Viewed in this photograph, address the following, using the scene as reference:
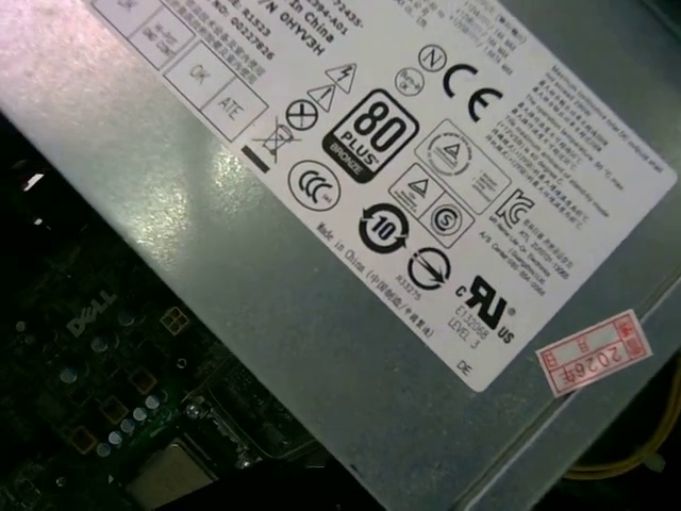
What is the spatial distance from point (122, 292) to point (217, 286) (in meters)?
0.164

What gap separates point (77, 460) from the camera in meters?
0.191

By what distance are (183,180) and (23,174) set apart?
5.65 inches

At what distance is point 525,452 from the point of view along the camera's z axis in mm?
57

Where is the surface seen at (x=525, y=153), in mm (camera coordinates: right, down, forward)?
(26, -15, 59)

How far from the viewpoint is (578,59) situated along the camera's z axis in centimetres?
6.0

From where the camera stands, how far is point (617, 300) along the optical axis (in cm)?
5.8

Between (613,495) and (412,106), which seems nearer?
(412,106)

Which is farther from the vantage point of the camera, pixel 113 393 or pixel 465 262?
pixel 113 393

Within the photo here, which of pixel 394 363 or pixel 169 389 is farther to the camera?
pixel 169 389

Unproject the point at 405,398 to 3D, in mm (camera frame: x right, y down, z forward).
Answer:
(9, 19, 57)

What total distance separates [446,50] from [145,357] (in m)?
0.187

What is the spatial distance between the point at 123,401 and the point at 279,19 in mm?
188

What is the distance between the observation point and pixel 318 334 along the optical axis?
0.187 feet

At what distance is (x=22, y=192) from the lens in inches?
6.42

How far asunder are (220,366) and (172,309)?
35 millimetres

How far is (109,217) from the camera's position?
2.27 inches

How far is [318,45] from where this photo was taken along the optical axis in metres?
0.059

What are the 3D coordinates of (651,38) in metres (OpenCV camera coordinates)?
(0.045, -0.032, 0.060)

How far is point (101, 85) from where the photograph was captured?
58 mm
